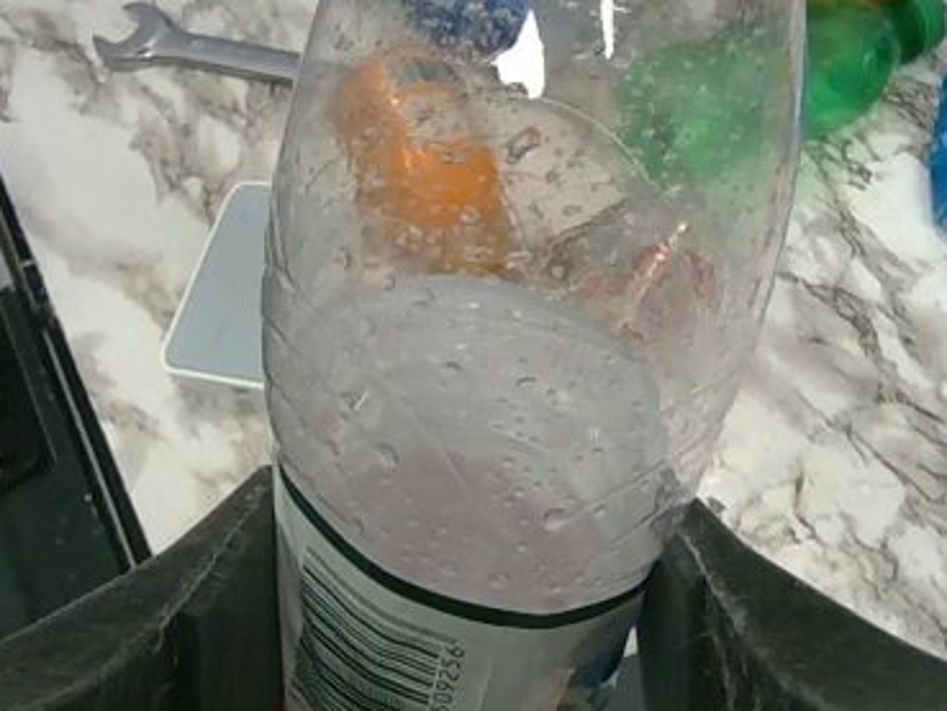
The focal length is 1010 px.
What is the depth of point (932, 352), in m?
0.410
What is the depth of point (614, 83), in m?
0.091
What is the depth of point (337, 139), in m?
0.101
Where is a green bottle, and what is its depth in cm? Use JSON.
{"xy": [863, 39], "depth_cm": 43.7}
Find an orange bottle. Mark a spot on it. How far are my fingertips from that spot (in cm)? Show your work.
Where the fingertips would meet: at (476, 488), depth ~ 14.9 cm
Orange bottle: at (419, 155), depth ~ 9.6 cm
Forward = object depth - fingertip depth = 9.6 - 14.9 = -5.3 cm
Right of the fingertips ~ -0.3 cm
Down from the fingertips ~ -3.9 cm
Straight-line distance = sqrt(forward**2 + right**2 + down**2) = sqrt((-5.3)**2 + (-0.3)**2 + (-3.9)**2) = 6.6 cm
